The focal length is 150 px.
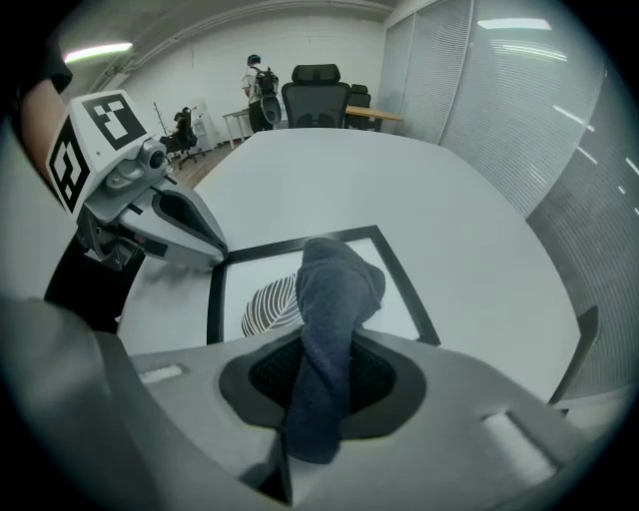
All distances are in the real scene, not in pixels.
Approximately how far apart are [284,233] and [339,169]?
212 mm

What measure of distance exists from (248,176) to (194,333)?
311mm

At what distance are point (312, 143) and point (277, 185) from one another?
0.929ft

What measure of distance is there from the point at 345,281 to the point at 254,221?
171 mm

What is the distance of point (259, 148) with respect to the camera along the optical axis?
1.373ft

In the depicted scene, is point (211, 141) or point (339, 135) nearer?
point (339, 135)

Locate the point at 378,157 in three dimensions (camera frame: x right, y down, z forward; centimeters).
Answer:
(15.7, -26.2, 36.7)

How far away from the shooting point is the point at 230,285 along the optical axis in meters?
0.148

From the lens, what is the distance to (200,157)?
8.515 feet

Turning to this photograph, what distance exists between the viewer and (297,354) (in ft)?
0.270

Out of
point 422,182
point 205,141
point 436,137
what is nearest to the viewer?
point 422,182

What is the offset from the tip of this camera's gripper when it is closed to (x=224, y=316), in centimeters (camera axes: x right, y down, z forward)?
(-9.0, 1.2, 2.2)

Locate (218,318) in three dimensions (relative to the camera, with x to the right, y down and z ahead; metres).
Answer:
(-0.102, 0.066, 0.125)

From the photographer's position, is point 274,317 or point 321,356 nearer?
point 321,356

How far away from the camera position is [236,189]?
26.6 cm

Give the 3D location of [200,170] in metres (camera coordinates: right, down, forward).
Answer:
(-2.201, -1.472, 2.103)

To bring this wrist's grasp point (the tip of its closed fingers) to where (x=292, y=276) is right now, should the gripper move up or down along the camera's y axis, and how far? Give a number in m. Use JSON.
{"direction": "up", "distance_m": 0.027}

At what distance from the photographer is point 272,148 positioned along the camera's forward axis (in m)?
0.410

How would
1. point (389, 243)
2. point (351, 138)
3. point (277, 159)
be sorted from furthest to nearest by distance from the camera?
1. point (351, 138)
2. point (277, 159)
3. point (389, 243)

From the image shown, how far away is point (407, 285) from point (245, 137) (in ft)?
13.641

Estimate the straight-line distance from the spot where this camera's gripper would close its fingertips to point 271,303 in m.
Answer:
0.051

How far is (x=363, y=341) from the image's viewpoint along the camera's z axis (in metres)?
0.078

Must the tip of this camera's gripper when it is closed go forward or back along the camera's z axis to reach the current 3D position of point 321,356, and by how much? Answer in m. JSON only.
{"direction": "back", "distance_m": 0.033}

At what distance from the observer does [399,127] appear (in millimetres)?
1825

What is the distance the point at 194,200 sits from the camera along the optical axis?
0.138 m

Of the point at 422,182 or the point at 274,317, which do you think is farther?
the point at 422,182

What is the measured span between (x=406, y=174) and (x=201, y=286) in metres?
0.442
